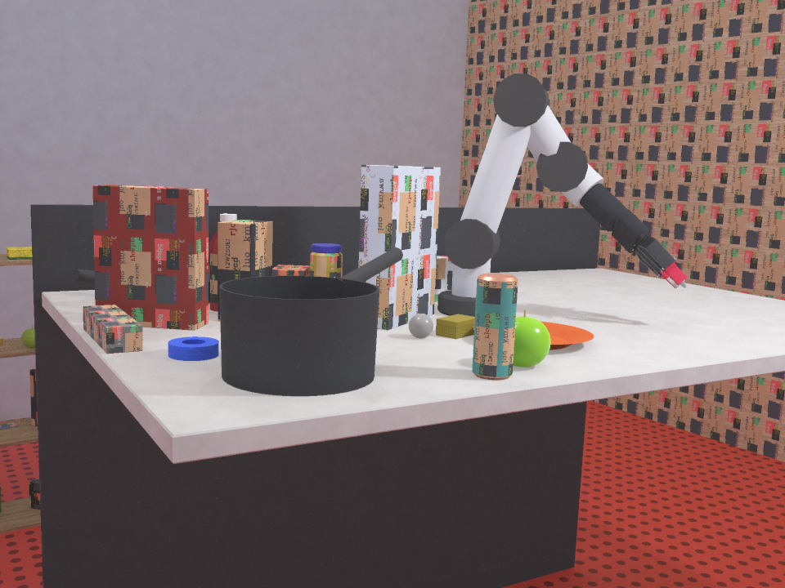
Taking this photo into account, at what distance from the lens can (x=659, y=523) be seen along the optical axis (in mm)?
2862

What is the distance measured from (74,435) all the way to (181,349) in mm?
743

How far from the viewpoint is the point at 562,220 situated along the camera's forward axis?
2280 millimetres

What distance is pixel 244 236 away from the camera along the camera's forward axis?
1.343 metres

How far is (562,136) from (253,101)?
297.6cm

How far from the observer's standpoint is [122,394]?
0.997m

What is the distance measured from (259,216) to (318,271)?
26.4cm

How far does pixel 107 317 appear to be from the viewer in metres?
1.189

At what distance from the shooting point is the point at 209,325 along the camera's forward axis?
134.1cm

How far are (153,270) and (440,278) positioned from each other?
59.6 cm

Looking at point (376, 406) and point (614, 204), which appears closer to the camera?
point (376, 406)

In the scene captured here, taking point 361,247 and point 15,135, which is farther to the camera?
point 15,135

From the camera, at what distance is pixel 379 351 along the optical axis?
119.9 cm

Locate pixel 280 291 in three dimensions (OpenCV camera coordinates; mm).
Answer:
(-153, -4, 1122)

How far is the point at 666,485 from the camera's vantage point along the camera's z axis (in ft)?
10.532

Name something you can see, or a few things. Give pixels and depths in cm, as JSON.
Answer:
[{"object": "can", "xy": [495, 326], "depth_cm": 104.5}]

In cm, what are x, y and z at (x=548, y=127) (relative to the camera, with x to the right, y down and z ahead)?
(27.8, -29.7, 145.7)

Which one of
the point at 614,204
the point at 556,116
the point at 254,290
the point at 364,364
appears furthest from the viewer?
the point at 556,116
